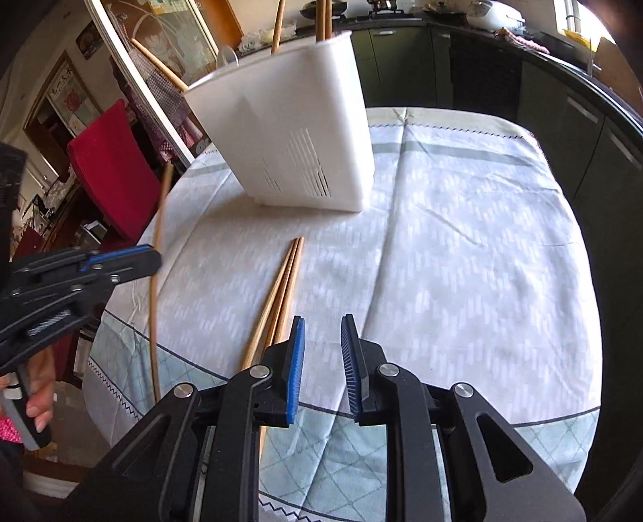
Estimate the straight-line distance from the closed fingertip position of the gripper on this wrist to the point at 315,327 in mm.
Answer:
55

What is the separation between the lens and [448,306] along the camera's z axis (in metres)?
0.162

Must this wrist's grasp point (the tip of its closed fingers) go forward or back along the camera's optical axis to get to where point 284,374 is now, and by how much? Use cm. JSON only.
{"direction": "back", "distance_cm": 4.9}

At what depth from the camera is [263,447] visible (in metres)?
0.142

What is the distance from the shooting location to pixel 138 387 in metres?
0.192

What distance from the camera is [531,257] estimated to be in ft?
0.511

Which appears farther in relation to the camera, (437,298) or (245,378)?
(437,298)

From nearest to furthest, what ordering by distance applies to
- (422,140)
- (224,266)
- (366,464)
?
(366,464), (224,266), (422,140)

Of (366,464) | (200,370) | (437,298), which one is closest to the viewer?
(366,464)

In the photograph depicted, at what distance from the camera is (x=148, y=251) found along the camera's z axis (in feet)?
0.452

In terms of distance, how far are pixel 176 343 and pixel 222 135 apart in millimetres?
203

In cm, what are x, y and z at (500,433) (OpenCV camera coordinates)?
(5.1, 4.8, 4.3)

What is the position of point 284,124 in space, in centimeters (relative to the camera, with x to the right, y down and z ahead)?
(-2.6, -10.3, 16.0)

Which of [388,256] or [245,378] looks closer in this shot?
[245,378]

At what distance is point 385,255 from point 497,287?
0.320ft

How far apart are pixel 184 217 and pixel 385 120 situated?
32.7 centimetres

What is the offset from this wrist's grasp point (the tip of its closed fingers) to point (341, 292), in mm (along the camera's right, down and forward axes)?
(16, -15, 63)

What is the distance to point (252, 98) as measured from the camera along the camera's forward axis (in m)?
0.143

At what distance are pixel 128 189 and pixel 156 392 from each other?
105.7 cm

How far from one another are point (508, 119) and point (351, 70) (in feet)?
3.323

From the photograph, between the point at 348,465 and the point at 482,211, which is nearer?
the point at 348,465

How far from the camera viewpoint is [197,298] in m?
0.231

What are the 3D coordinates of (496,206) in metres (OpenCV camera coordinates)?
(0.171, -0.057, 0.191)

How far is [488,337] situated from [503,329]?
1.5 cm

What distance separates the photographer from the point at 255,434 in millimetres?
54

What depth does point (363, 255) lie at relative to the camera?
20.4 cm

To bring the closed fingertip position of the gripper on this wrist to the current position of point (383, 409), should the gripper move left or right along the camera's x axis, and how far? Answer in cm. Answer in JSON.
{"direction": "right", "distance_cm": 1.8}
